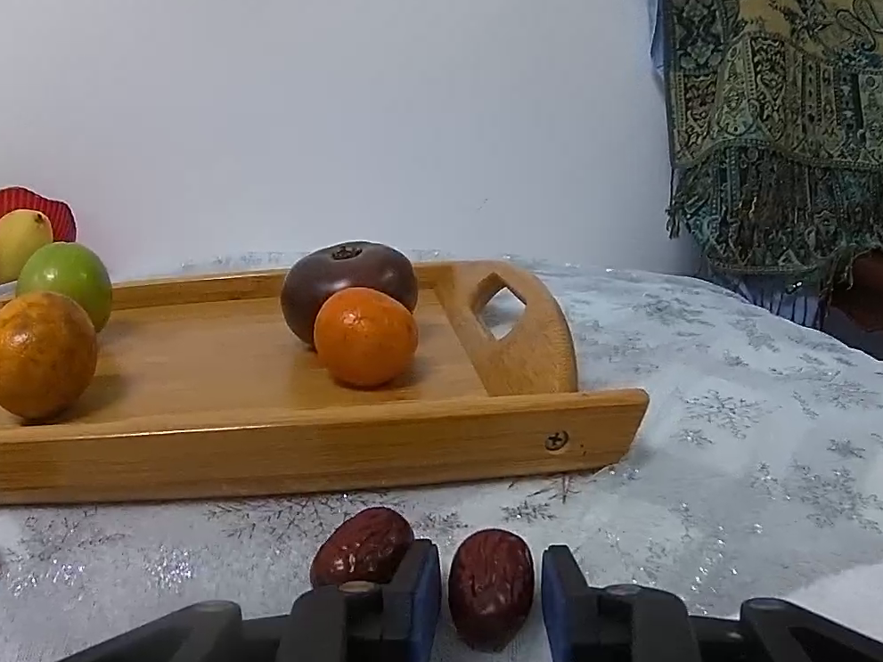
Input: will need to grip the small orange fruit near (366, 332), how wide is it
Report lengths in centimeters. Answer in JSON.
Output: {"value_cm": 4.3}
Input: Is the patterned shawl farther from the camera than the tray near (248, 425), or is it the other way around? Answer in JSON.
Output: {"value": "patterned shawl"}
